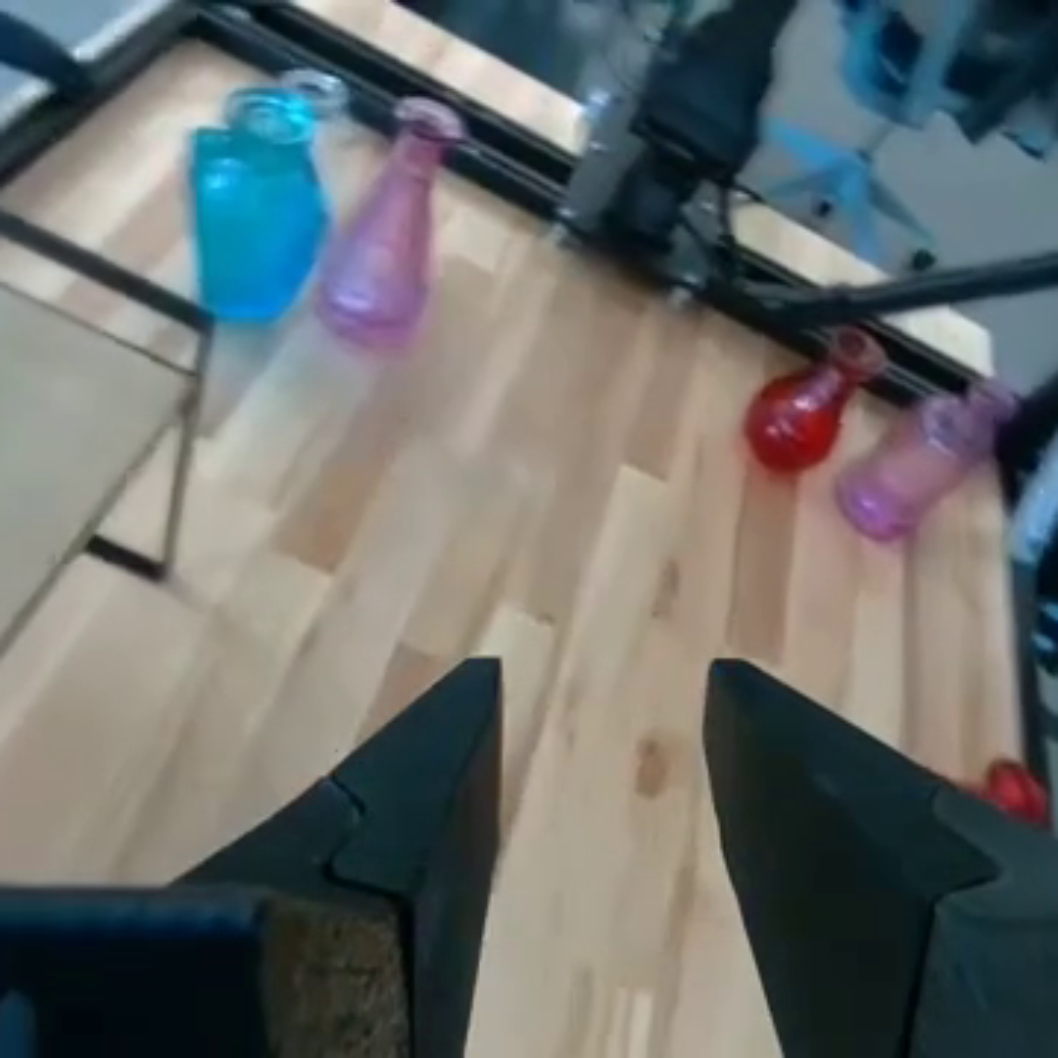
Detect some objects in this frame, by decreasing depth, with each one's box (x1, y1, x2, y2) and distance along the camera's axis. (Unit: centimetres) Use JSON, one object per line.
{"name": "red object", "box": [744, 326, 885, 473], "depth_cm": 65.6}
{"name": "pink glass bottle", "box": [838, 382, 1017, 541], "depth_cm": 62.7}
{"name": "pink glass bottle", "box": [314, 97, 464, 350], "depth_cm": 57.5}
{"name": "clear glass jar", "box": [276, 68, 353, 179], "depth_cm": 56.5}
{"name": "blue glass bottle", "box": [188, 88, 329, 323], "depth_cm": 50.2}

